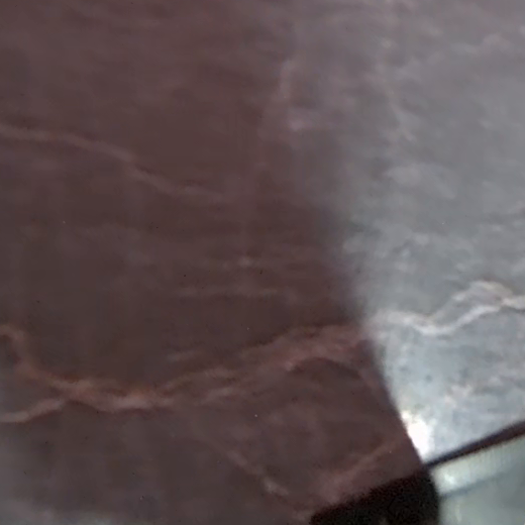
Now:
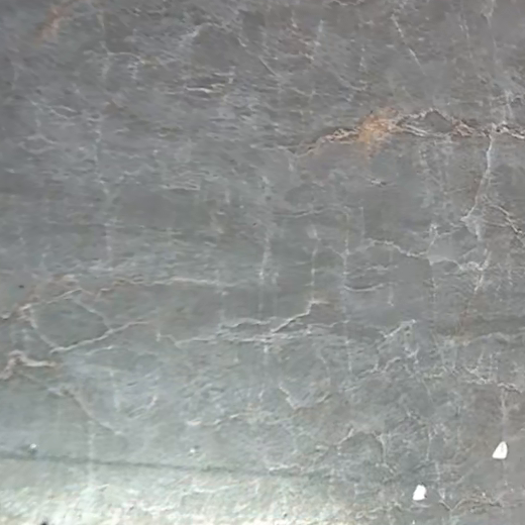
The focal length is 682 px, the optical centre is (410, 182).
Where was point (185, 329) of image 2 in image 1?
out of view
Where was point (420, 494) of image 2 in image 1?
out of view
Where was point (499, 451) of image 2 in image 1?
out of view
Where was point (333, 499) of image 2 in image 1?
out of view
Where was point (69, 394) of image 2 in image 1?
out of view
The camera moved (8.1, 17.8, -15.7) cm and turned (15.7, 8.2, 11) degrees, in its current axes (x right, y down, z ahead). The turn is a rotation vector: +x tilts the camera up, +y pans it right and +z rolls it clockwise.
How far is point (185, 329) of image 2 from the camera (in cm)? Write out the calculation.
Match in image 1: out of view, so can't triangulate
Estimated depth ≈ 25.6 cm
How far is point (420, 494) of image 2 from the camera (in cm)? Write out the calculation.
Match in image 1: out of view, so can't triangulate
Estimated depth ≈ 32.0 cm
